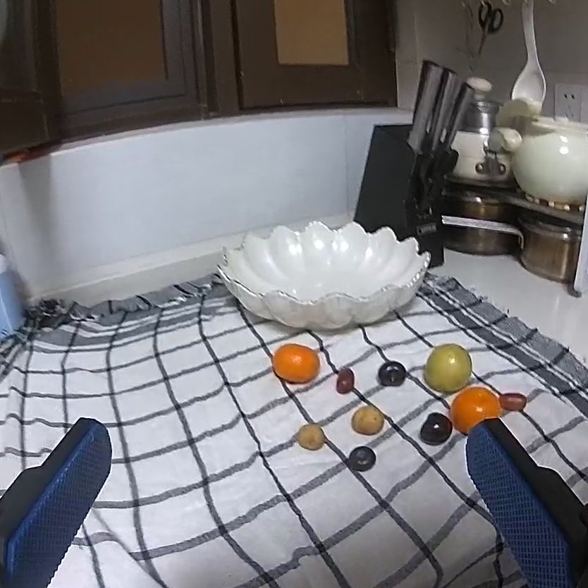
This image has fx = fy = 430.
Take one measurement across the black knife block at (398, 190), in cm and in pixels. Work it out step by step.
Physical span ≈ 13.6 cm
Edge pixels: (361, 183), (442, 199)
Span in pixels = √((442 − 361)² + (199 − 183)²) = 83 px
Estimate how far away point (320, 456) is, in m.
0.346
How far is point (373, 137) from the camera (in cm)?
65.2
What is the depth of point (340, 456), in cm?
34.4
